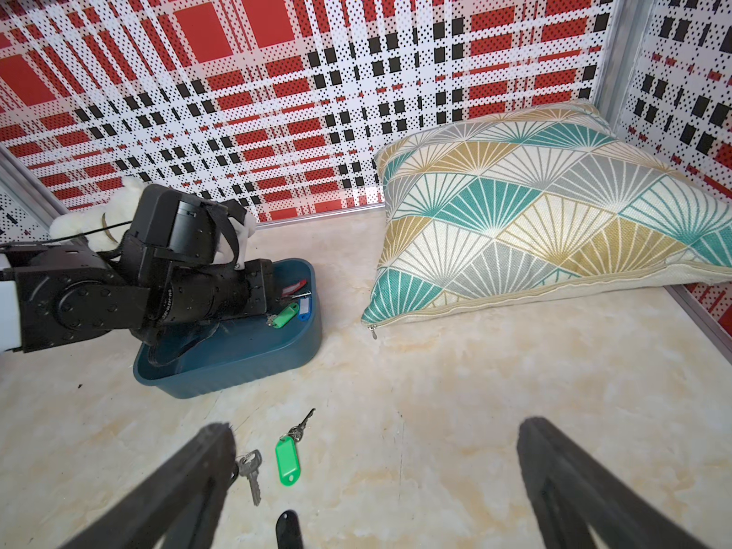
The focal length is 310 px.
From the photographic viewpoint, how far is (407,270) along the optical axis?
13.90 inches

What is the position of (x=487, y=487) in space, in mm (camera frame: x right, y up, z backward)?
(118, -191, -297)

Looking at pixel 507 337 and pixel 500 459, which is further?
pixel 507 337

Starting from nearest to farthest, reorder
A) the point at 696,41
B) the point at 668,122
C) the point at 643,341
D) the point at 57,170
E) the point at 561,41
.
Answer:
the point at 643,341
the point at 696,41
the point at 668,122
the point at 561,41
the point at 57,170

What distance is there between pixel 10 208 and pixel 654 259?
114.0cm

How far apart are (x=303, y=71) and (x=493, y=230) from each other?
45.4cm

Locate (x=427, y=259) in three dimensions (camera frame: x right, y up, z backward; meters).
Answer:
(0.071, 0.016, -0.351)

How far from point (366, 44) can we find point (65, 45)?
523 mm

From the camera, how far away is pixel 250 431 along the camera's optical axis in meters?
0.384

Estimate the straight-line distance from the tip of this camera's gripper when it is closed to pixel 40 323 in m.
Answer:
0.275

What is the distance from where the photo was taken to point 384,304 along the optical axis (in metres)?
0.356

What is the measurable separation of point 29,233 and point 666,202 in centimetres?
114.3

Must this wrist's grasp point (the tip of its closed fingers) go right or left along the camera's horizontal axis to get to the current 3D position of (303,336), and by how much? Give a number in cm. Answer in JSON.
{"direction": "left", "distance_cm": 8.2}

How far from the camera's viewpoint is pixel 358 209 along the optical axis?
27.81 inches

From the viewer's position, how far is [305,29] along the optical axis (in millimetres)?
518

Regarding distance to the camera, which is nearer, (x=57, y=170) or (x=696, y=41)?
(x=696, y=41)

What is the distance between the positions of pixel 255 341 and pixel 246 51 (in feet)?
1.538

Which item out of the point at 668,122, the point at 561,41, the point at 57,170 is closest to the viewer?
the point at 668,122

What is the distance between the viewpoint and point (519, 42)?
1.689ft

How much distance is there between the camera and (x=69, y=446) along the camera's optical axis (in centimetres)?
42.2

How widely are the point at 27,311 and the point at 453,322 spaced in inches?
16.54

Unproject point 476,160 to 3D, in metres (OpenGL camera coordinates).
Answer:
(0.142, 0.136, -0.388)

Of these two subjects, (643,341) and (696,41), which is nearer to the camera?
(643,341)

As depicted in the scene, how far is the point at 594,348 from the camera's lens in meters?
0.365

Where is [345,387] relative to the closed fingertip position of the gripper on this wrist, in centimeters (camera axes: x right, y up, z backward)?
(-2.9, -8.7, -30.4)

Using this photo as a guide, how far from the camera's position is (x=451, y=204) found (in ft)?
1.193

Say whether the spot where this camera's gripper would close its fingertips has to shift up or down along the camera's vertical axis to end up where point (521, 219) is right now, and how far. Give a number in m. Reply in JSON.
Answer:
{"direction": "up", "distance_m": 0.106}
